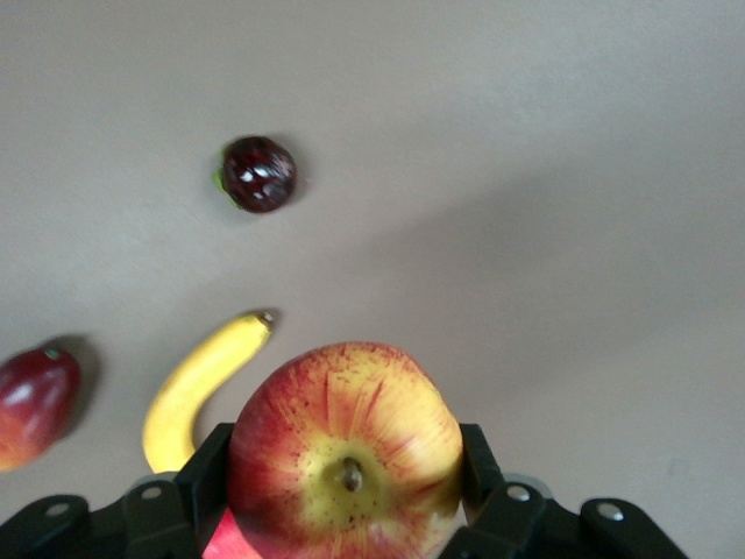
I need the actual distance from the red fruit @ 36,403 to the table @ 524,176, not the on-screen one. A rough figure will do.

46 centimeters

How far off is the apple from whoever took this picture? A rough figure will do.

12 centimeters

Can you estimate how wide the dark round fruit @ 257,172 actually is? A rough figure will do.

6 centimeters

Tell me the distance between the banana @ 198,386 and the apple @ 347,458. A rough figure will do.

31 centimeters

